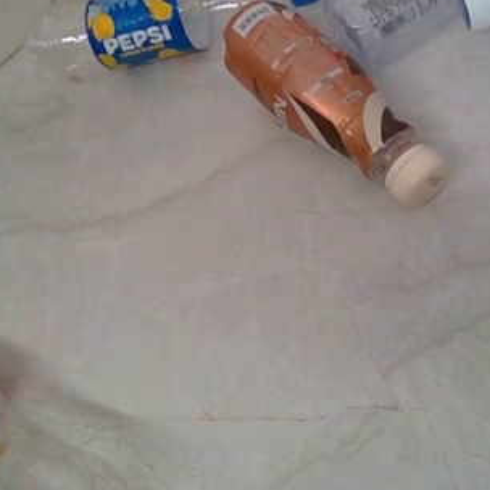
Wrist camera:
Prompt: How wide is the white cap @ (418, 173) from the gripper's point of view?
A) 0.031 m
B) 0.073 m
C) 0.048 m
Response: A

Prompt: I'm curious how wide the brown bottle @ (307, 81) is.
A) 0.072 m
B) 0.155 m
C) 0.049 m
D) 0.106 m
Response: C

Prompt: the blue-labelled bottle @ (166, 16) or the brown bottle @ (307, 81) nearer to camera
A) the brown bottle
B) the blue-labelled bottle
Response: A

